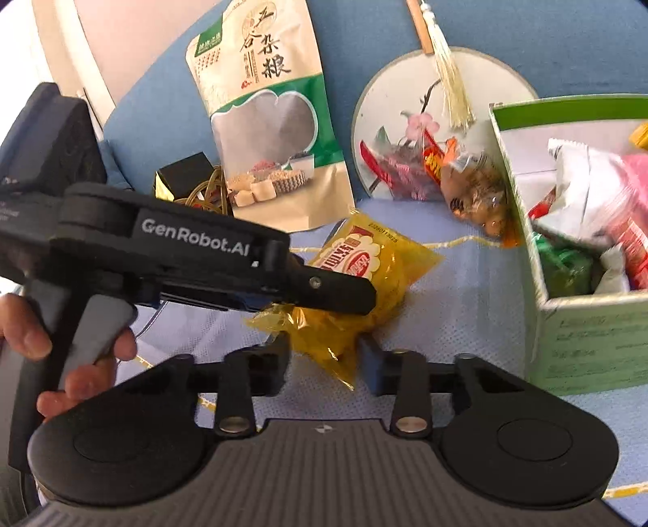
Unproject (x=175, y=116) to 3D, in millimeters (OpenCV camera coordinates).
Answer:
(-246, -239, 393)

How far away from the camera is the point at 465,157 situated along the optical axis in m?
0.177

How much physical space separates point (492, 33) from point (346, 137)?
184 mm

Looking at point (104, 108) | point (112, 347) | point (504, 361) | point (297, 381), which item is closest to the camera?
point (112, 347)

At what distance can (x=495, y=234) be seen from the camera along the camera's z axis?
0.610ft

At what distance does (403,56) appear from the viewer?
21.5cm

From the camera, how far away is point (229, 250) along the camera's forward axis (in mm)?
83

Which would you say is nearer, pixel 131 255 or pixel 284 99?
pixel 131 255

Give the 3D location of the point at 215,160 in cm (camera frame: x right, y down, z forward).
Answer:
(-16.3, -15.1, 39.4)

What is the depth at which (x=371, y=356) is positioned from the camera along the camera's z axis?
0.102 m

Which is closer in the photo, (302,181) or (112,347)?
(112,347)

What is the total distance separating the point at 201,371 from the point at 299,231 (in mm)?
230

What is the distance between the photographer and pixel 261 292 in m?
0.098

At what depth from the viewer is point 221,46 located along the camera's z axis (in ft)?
0.844

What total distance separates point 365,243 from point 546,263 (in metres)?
0.096

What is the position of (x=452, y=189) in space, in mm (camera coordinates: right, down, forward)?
(85, -52, 191)

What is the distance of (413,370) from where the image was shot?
0.081 meters

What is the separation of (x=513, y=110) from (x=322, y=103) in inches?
6.82

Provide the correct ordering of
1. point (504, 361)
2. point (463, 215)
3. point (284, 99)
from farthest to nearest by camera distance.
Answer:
point (284, 99)
point (463, 215)
point (504, 361)

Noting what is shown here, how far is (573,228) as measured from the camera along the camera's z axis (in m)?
0.105

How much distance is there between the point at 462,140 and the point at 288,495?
11.08 inches

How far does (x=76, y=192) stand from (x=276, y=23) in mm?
266

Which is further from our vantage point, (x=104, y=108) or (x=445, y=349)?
(x=104, y=108)
